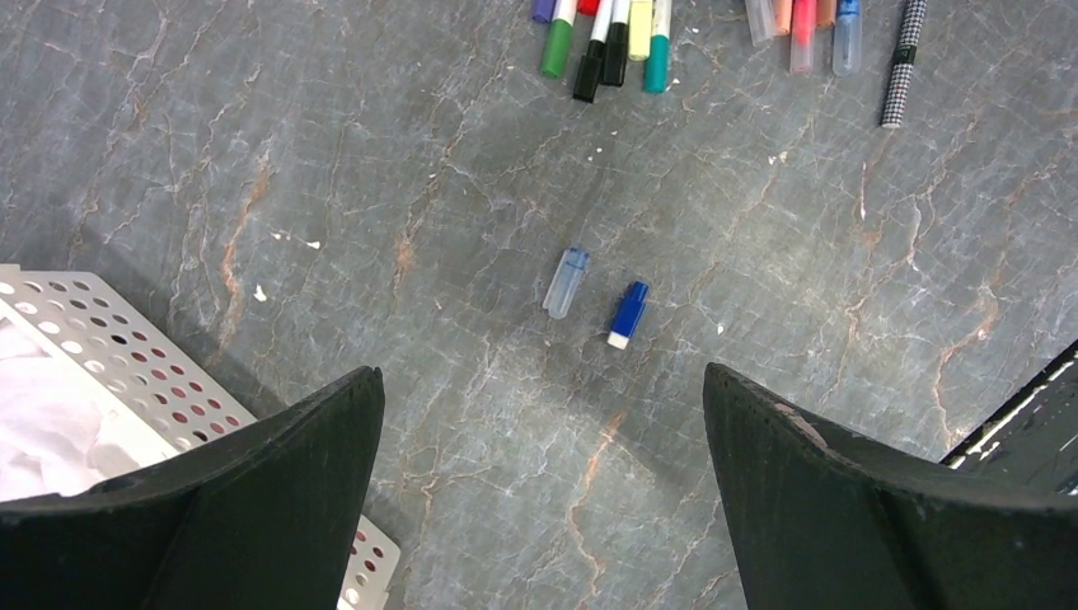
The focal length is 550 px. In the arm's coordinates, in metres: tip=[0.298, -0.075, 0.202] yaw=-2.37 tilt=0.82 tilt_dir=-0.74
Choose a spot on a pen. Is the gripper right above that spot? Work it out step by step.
Pen: at (904, 57)
Going straight down, the gripper lands at: (561, 317)
Error right in the picture: about 0.201 m
Error up in the picture: about 0.152 m
Picture right, in the arm's axes = (cos(yaw), sin(yaw)) = (cos(-2.37), sin(-2.37)) = (-0.717, -0.697)
Picture up, in the arm's axes = (-sin(yaw), cos(yaw)) = (0.697, -0.717)
Move = error right * picture right + error up * picture up = 0.201 * (-0.717, -0.697) + 0.152 * (0.697, -0.717) = (-0.038, -0.249) m
Goal = tip + move = (0.298, -0.075) + (-0.038, -0.249) = (0.260, -0.324) m
Distance to move = sqrt((-0.038)^2 + (-0.249)^2) = 0.252 m
Lined up (within 0.02 m)? 0.252 >= 0.02, so no
